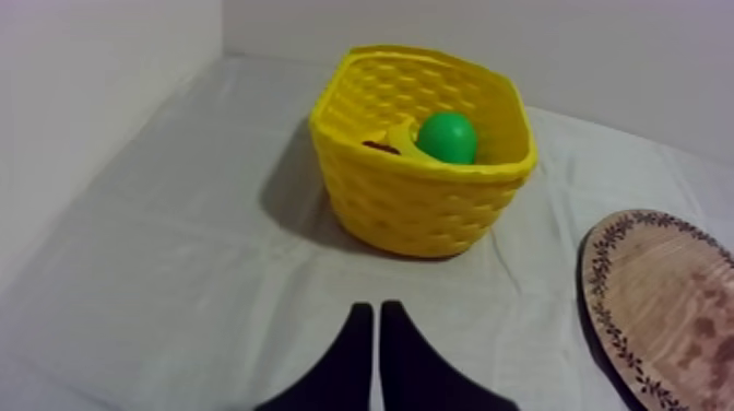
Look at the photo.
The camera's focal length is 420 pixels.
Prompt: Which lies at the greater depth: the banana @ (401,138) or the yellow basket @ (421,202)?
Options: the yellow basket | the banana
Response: the banana

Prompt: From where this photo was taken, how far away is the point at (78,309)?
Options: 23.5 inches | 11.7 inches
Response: 11.7 inches

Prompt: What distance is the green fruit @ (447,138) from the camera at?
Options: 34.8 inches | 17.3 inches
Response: 17.3 inches

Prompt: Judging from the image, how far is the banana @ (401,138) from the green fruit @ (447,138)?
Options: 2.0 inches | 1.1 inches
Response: 2.0 inches

